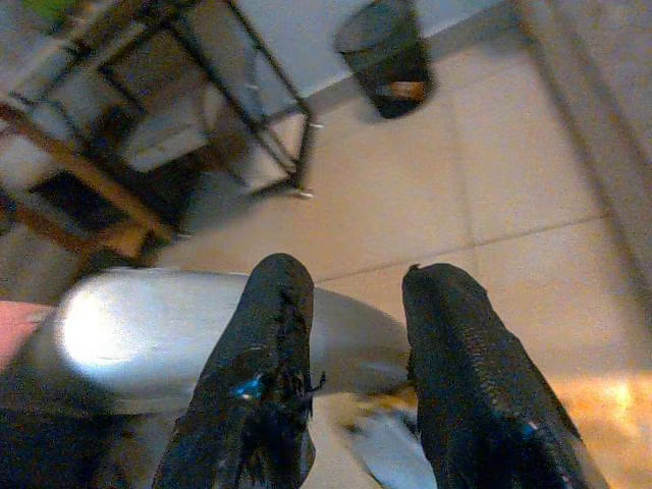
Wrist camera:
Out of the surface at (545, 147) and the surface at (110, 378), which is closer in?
surface at (110, 378)
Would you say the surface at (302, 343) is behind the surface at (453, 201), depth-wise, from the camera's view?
No
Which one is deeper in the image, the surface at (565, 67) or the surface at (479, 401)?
surface at (565, 67)
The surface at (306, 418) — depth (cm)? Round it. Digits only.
7
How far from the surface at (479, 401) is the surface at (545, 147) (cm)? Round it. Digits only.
102
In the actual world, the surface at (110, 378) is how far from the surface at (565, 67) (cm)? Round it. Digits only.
114
